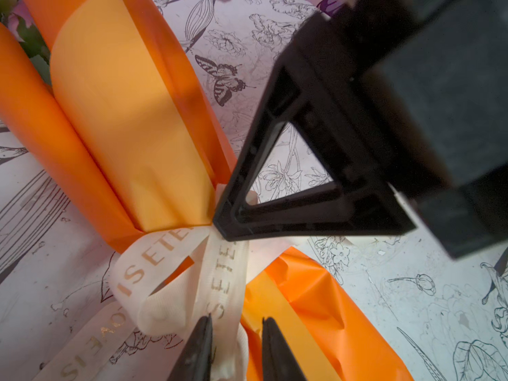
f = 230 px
Q: What direction, left or right, puts the gripper in line with the ribbon near 170,255?
A: left
